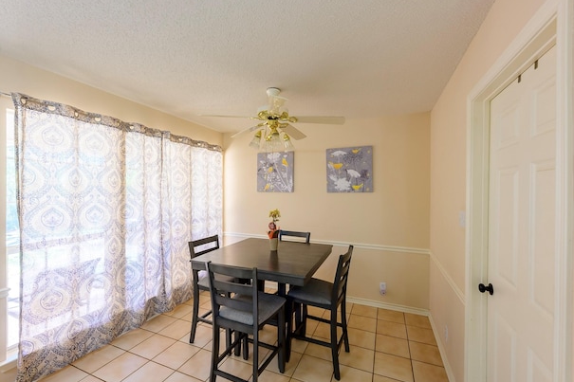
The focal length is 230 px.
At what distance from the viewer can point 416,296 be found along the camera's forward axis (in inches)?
113

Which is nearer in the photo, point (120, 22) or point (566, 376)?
point (566, 376)

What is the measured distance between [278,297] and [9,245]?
6.77ft

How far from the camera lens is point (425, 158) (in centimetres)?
280

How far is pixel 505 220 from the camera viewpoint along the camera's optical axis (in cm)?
123

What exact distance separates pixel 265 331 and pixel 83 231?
2010mm

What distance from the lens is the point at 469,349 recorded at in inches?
57.0

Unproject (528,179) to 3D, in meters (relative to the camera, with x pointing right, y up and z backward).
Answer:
(1.07, 0.05, -1.02)

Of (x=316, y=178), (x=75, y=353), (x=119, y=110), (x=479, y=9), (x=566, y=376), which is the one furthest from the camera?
(x=316, y=178)

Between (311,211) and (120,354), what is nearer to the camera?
(120,354)

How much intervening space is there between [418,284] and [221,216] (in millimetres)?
2971

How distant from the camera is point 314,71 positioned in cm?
188

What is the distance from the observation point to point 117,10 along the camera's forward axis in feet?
4.17

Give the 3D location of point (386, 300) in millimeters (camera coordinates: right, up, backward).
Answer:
(1281, -1415, -2999)

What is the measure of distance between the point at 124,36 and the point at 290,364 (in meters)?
2.75

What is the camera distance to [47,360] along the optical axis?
73.9 inches

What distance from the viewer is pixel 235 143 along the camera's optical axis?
385cm

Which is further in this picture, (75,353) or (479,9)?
(75,353)

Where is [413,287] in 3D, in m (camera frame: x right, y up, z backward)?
(1.55, -1.19, -2.87)

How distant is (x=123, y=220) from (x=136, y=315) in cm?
104

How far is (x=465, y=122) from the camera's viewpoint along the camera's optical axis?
1.59 metres

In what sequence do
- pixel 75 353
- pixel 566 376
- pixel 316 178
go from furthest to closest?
pixel 316 178
pixel 75 353
pixel 566 376

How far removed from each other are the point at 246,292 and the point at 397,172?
2.32 meters
